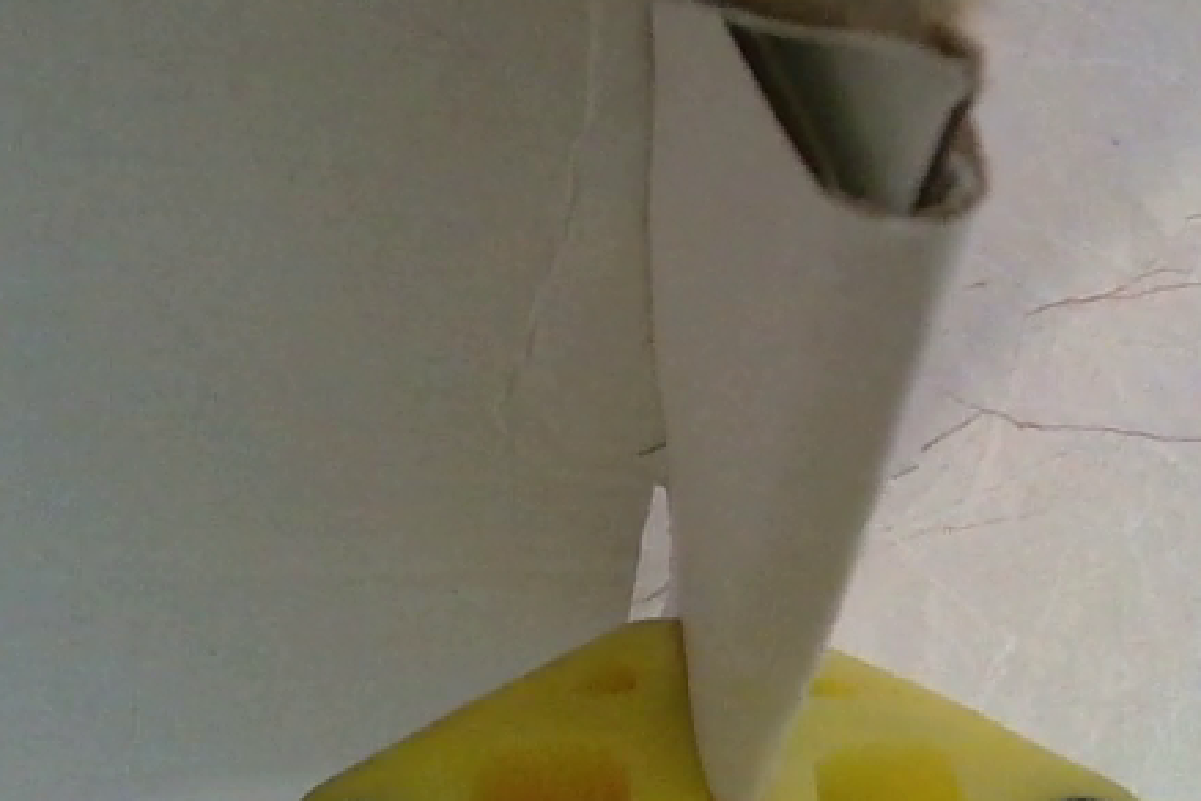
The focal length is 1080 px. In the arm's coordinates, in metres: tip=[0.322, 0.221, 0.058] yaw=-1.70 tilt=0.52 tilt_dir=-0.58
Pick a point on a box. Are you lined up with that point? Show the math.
Box: at (377, 179)
Going straight down, the gripper lands at: (635, 577)
Gap right in the image ≈ -0.029 m
Gap up in the image ≈ 0.047 m
Image right, in the arm's axes = (cos(yaw), sin(yaw)) = (cos(-1.70), sin(-1.70)) = (-0.129, -0.992)
Image up, in the arm's axes = (-sin(yaw), cos(yaw)) = (0.992, -0.129)
Move = gap right × image right + gap up × image up = -0.029 × (-0.129, -0.992) + 0.047 × (0.992, -0.129) = (0.050, 0.023) m
Goal = tip + move = (0.322, 0.221) + (0.050, 0.023) = (0.372, 0.244) m
Length of the move = √(0.050² + 0.023²) = 0.055 m
Lined up (within 0.02 m)? 0.055 ≥ 0.02, so no
